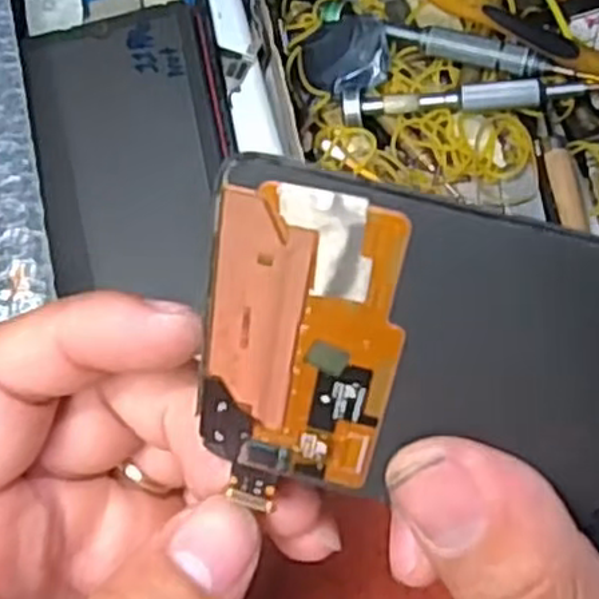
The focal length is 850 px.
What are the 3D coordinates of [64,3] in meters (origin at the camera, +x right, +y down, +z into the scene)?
(-0.093, -0.117, 0.335)

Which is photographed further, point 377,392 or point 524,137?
point 524,137

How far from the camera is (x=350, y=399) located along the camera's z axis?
151mm

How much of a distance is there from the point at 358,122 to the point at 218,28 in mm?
67

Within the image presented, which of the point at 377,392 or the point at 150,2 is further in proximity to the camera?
the point at 150,2

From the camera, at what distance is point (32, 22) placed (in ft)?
1.104

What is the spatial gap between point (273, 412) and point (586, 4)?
11.15 inches

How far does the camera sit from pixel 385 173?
1.114ft

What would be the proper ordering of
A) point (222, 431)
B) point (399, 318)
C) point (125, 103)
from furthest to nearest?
point (125, 103) > point (222, 431) > point (399, 318)

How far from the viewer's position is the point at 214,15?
0.331 meters

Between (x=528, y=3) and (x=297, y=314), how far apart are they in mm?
268

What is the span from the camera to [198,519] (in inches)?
6.74

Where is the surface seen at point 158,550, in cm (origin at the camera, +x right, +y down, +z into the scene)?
(-2.5, 4.4, 16.7)

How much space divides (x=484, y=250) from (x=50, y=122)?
0.242 meters

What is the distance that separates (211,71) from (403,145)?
0.082m

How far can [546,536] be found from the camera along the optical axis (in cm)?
14.6

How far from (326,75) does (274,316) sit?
0.745 ft

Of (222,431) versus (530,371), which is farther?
(222,431)

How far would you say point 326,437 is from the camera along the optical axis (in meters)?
0.159

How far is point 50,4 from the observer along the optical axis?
0.335 meters

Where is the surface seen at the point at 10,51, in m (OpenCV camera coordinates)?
(-0.104, -0.090, 0.309)

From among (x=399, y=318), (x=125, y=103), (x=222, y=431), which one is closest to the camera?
(x=399, y=318)

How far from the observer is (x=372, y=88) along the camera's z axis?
34.0cm
